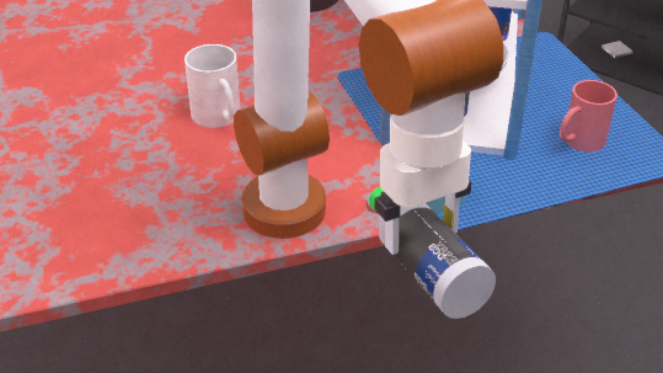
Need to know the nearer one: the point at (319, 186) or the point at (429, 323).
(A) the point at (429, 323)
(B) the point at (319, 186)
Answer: B
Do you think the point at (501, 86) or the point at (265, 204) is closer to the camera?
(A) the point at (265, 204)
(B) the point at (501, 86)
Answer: A
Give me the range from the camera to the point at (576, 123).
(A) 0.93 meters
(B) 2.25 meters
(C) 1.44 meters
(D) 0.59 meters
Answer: C
